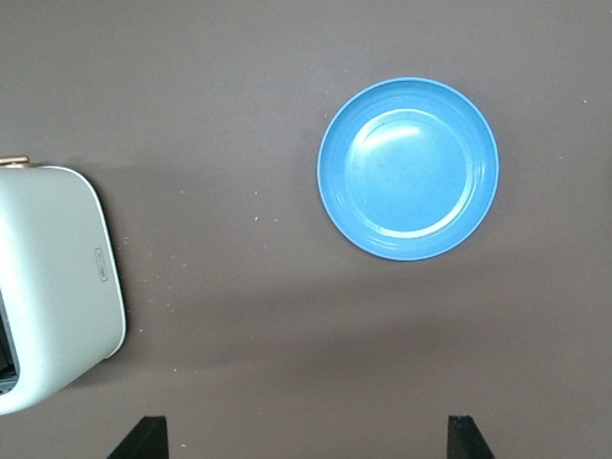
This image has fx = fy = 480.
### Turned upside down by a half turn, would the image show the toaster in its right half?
yes

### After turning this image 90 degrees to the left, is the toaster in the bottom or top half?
bottom

